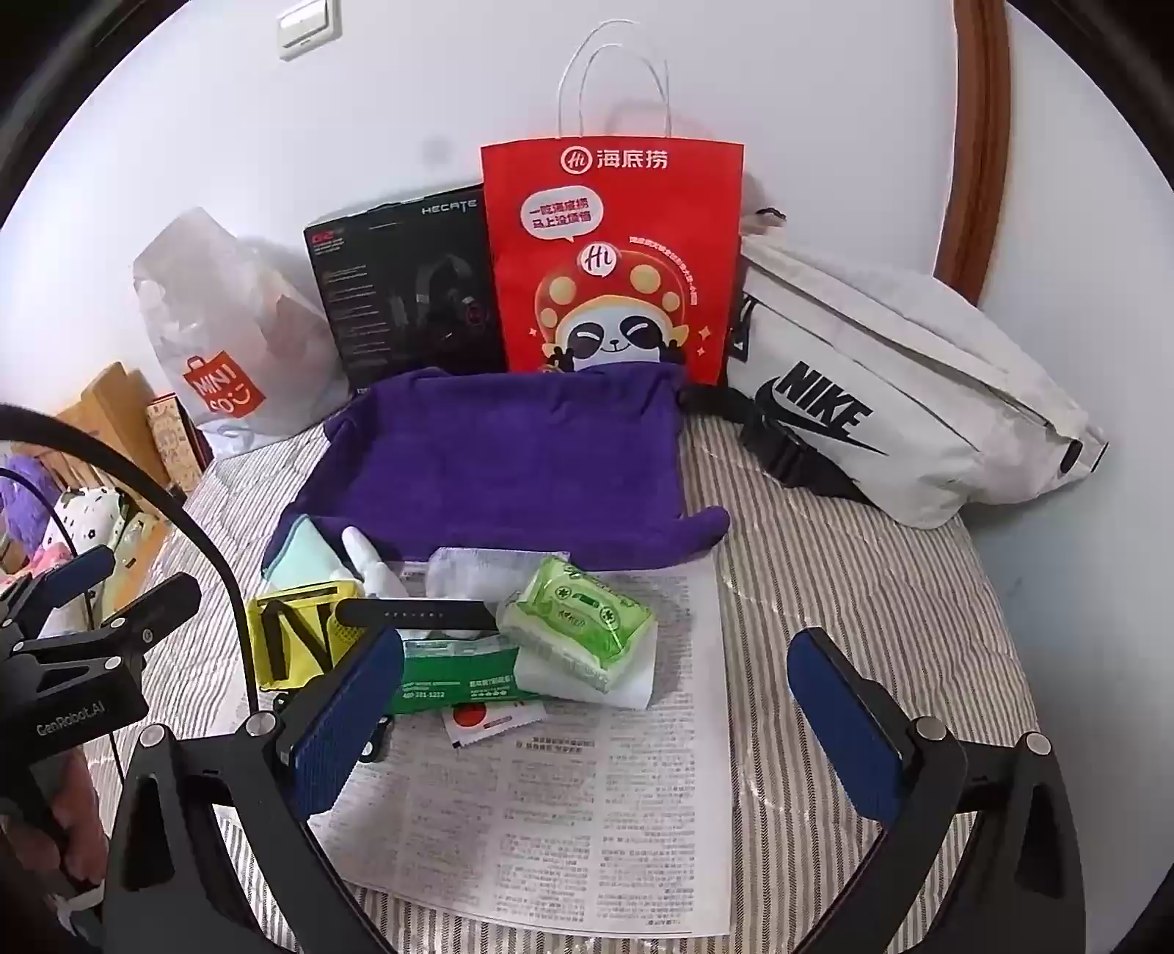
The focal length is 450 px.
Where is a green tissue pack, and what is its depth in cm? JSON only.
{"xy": [569, 614], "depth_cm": 24.0}
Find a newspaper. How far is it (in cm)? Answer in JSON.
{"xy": [588, 820], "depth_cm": 20.7}
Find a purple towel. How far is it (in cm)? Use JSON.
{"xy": [511, 461], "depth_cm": 40.9}
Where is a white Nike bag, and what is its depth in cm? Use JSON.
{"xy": [878, 365], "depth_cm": 30.2}
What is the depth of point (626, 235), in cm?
35.6
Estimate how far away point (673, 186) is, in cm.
31.7
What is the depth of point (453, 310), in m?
0.423
